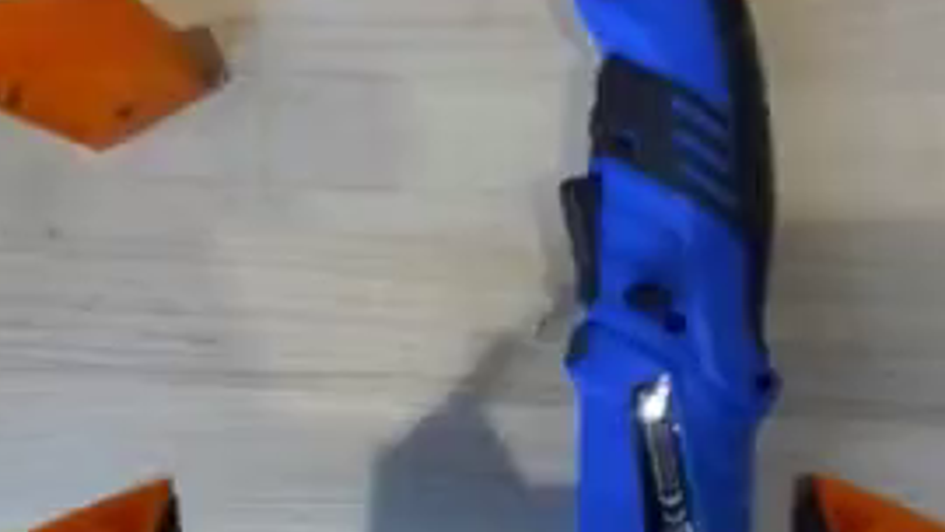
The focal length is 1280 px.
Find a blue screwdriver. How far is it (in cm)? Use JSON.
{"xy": [663, 362], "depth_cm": 32.4}
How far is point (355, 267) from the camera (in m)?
0.37
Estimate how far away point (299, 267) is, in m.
0.37
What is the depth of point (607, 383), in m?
0.33
